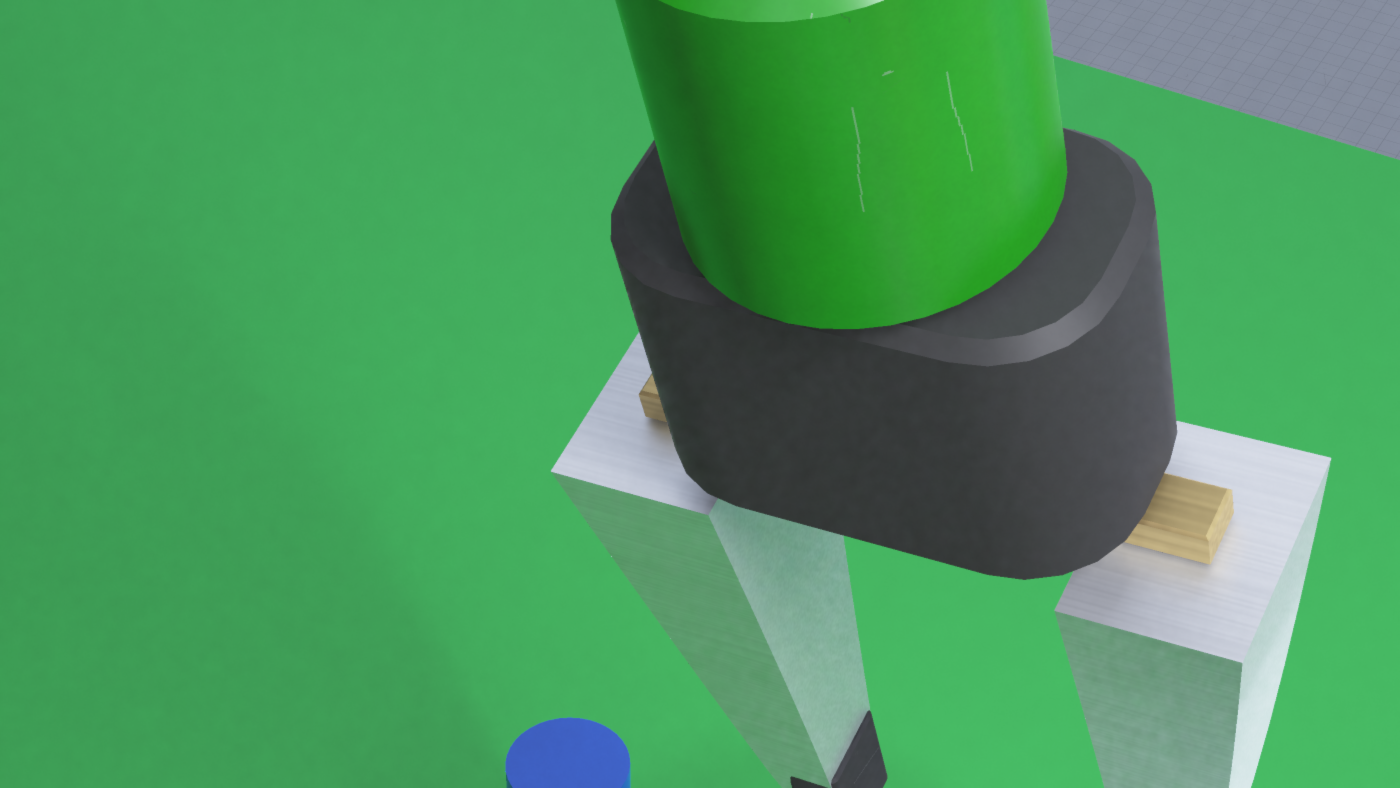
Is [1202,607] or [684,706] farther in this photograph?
[684,706]

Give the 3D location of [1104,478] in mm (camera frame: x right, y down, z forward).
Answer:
(51, 11, 349)

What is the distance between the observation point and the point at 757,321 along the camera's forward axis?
342 millimetres

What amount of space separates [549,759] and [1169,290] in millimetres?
424

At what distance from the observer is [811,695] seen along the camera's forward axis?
0.438m

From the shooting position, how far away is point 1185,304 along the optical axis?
39.37 inches

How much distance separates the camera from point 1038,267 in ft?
1.096

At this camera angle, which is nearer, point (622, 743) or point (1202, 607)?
point (1202, 607)

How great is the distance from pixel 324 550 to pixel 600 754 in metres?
0.258

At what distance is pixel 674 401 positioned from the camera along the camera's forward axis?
0.367 m

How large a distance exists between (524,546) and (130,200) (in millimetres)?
248

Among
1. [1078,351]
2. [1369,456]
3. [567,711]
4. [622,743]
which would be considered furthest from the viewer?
[1369,456]

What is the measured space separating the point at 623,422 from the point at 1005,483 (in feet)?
0.251

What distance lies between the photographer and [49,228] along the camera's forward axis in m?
1.030

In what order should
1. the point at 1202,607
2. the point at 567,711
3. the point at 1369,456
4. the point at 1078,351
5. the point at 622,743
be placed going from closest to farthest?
the point at 1078,351 < the point at 1202,607 < the point at 622,743 < the point at 567,711 < the point at 1369,456

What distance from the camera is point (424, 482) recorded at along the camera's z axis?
92.3 centimetres

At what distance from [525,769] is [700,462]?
0.297 meters

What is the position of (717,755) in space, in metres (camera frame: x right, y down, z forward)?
(0.005, 0.109, 0.829)

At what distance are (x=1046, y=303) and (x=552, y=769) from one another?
1.151 ft

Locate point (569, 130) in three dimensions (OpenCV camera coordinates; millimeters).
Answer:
(-51, -104, 1082)

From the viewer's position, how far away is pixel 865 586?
0.886 m

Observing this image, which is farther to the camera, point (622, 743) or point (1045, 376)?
point (622, 743)

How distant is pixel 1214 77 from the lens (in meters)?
2.609
